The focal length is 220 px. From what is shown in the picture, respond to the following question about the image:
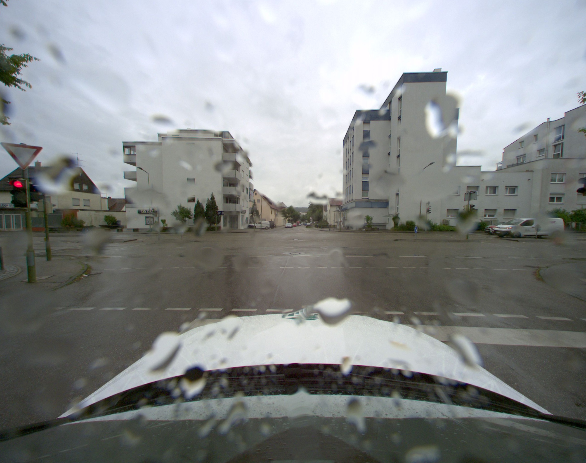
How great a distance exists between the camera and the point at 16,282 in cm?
683

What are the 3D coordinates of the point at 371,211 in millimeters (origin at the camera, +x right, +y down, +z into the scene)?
(12569, -3033, 36956)

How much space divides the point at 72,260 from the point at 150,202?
2985 cm

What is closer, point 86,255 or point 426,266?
point 426,266

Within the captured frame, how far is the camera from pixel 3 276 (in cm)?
770

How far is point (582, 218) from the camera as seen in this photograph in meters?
27.7

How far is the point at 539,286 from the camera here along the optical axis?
19.9ft

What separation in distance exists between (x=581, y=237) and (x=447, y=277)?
2456 centimetres

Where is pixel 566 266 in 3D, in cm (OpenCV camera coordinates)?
(1047, 141, 851)

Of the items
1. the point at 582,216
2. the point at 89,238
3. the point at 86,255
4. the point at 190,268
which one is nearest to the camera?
the point at 190,268

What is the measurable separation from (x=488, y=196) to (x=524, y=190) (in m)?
4.84

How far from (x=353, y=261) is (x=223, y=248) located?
9587 millimetres

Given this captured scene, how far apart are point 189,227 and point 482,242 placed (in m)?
37.0

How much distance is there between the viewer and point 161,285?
641 cm

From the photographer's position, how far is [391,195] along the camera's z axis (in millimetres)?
34742

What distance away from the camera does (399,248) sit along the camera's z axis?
15144 mm

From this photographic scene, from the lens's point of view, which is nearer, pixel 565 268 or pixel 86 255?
pixel 565 268

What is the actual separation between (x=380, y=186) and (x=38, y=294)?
38205mm

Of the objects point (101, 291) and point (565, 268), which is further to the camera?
point (565, 268)

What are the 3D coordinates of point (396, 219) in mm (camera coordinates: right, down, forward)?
(13910, -1463, 30762)

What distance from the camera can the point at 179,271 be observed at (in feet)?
28.1

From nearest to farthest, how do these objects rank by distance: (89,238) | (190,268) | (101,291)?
(101,291) < (190,268) < (89,238)

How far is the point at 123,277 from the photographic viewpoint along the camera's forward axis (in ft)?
25.1
